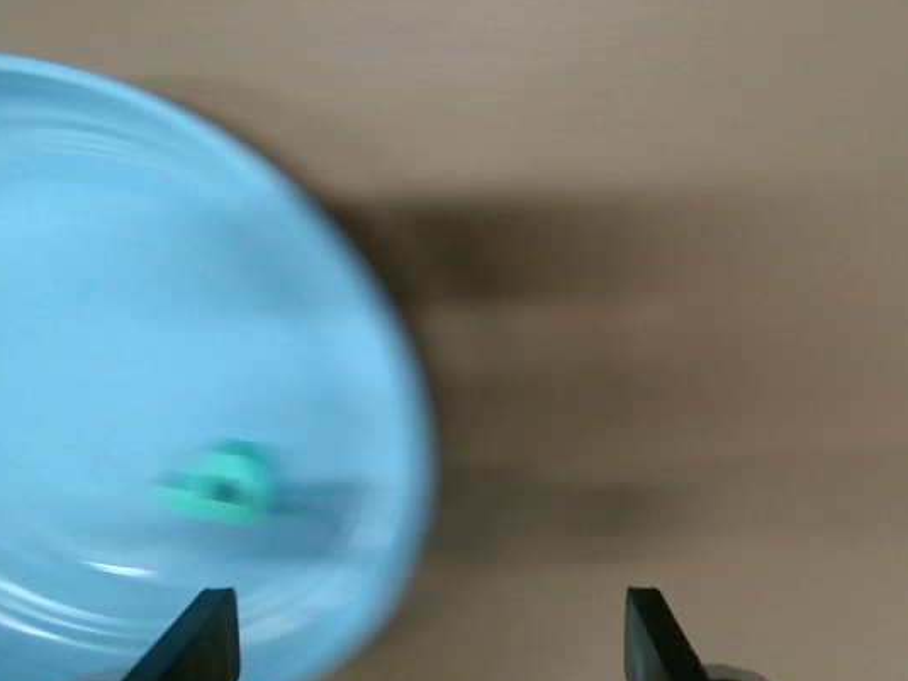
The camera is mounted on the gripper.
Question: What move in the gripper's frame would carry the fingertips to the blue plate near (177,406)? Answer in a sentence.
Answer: The fingertips will meet the blue plate near (177,406) after a gripper-frame move of 0.078 m to the left, 0.044 m up and 0.033 m forward.

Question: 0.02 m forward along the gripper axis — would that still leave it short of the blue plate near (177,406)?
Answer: Yes

